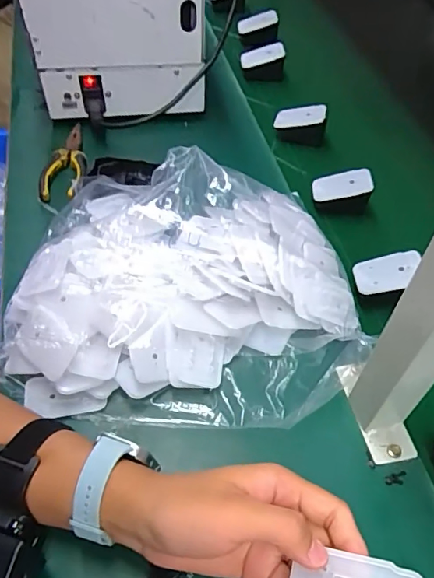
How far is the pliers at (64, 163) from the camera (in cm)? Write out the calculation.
Opposite edges: (82, 133), (39, 198)
Actual size across the view ≈ 9.8 cm
Size in pixels = sqrt((82 - 39)^2 + (198 - 133)^2) = 78 px
Focal length ≈ 480 px
Distance from the camera = focal length * actual size / size in pixels = 480 * 9.8 / 78 = 60.3 cm
